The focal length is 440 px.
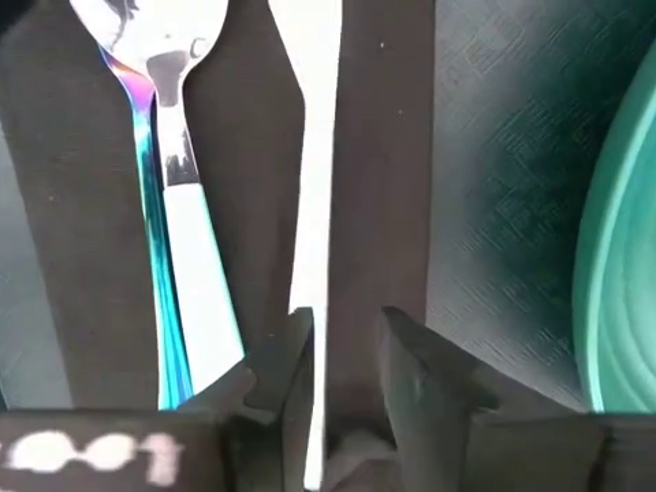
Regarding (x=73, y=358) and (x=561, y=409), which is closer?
(x=561, y=409)

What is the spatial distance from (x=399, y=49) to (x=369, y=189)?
0.041 meters

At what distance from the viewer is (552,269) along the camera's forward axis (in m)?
0.155

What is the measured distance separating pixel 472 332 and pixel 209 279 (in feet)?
0.308

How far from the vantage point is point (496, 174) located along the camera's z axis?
5.61 inches

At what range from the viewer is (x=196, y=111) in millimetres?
126

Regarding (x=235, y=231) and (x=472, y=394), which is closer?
(x=472, y=394)

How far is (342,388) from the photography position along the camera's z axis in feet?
0.523

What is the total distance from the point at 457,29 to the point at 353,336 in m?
0.101

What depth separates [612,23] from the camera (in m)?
0.130

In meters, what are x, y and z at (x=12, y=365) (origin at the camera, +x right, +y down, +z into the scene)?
(-0.110, 0.042, 0.148)

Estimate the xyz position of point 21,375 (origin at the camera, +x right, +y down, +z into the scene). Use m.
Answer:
(-0.108, 0.045, 0.150)

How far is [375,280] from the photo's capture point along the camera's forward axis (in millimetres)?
150

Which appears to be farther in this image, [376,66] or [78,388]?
[78,388]

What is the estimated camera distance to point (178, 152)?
127 mm

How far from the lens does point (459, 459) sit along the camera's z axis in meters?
0.062

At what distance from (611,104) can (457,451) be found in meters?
0.124
